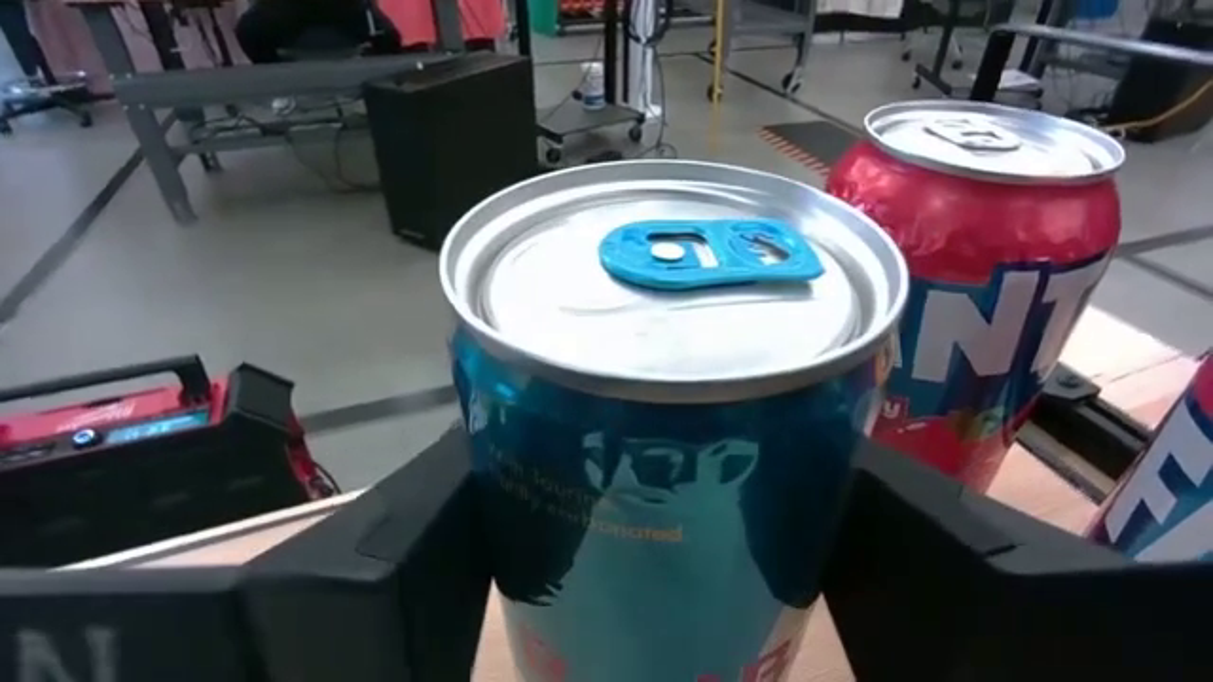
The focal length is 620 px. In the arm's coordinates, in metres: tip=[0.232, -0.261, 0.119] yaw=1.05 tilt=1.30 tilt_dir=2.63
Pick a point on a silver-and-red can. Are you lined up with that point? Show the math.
Silver-and-red can: at (978, 177)
Where the gripper would land if it went straight down: (664, 442)
Gap right in the image ≈ 0.067 m
Gap up in the image ≈ 0.043 m
Image right, in the arm's axes = (cos(yaw), sin(yaw)) = (cos(1.05), sin(1.05)) = (0.498, 0.867)
Image up, in the arm's axes = (-sin(yaw), cos(yaw)) = (-0.867, 0.498)
Move = gap right × image right + gap up × image up = 0.067 × (0.498, 0.867) + 0.043 × (-0.867, 0.498) = (-0.004, 0.080) m
Goal = tip + move = (0.232, -0.261) + (-0.004, 0.080) = (0.228, -0.181) m
Length of the move = √((-0.004)² + 0.080²) = 0.080 m
Lined up (within 0.02 m)? 0.080 ≥ 0.02, so no
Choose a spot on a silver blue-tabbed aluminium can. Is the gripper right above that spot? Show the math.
Silver blue-tabbed aluminium can: at (675, 290)
Where the gripper would land if it went straight down: (664, 442)
Gap right in the image ≈ 0.000 m
Gap up in the image ≈ -0.017 m, after correcting for the viewing angle (in raw pixels, the point is above the landing spot)
Image right, in the arm's axes = (cos(yaw), sin(yaw)) = (cos(1.05), sin(1.05)) = (0.498, 0.867)
Image up, in the arm's axes = (-sin(yaw), cos(yaw)) = (-0.867, 0.498)
Move = gap right × image right + gap up × image up = 0.000 × (0.498, 0.867) + (-0.017) × (-0.867, 0.498) = (0.015, -0.008) m
Goal = tip + move = (0.232, -0.261) + (0.015, -0.008) = (0.247, -0.269) m
Length of the move = √(0.015² + (-0.008)²) = 0.017 m
Lined up (within 0.02 m)? 0.017 < 0.02, so yes
